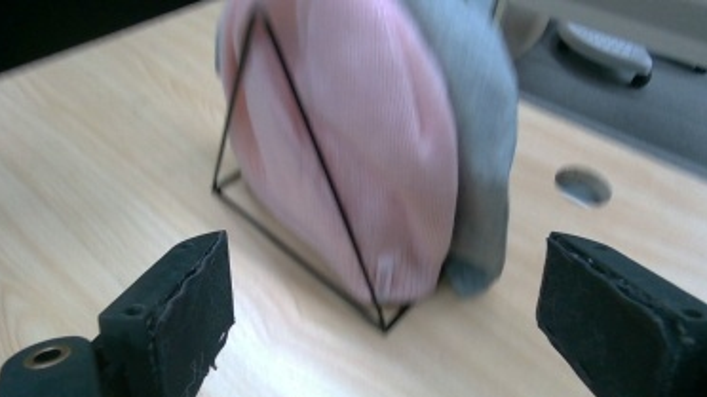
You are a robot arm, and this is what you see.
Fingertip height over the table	16.7 cm.
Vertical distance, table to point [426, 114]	15.2 cm.
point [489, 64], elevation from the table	15.8 cm.
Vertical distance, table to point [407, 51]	17.4 cm.
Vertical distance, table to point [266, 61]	15.4 cm.
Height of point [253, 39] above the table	16.2 cm.
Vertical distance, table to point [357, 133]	13.8 cm.
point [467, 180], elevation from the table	10.8 cm.
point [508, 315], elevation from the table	0.0 cm.
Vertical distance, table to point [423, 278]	3.7 cm.
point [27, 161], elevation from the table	0.0 cm.
